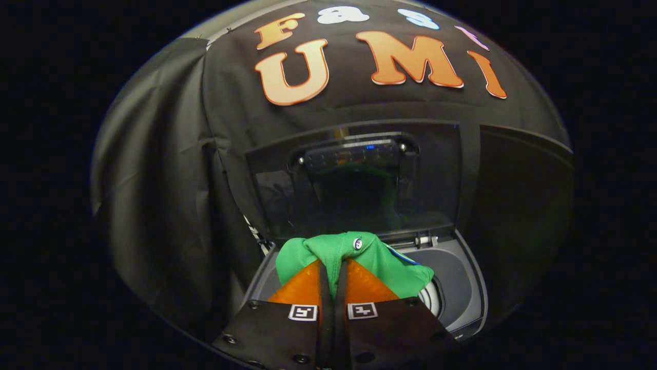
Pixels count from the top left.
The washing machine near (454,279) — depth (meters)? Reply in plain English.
Along the camera's viewing axis, the washing machine near (454,279) is 0.21 meters out.

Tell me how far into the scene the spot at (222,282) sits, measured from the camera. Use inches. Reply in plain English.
From where the picture was taken, the spot at (222,282) is about 23 inches away.

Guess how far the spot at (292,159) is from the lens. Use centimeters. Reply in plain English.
From the viewpoint of this photo, the spot at (292,159) is 27 centimeters away.

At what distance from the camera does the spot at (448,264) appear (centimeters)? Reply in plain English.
In camera coordinates, the spot at (448,264) has a depth of 24 centimeters.

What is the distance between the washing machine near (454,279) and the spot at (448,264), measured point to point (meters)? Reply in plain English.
The washing machine near (454,279) and the spot at (448,264) sit about 0.04 meters from each other.

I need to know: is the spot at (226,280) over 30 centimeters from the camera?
Yes

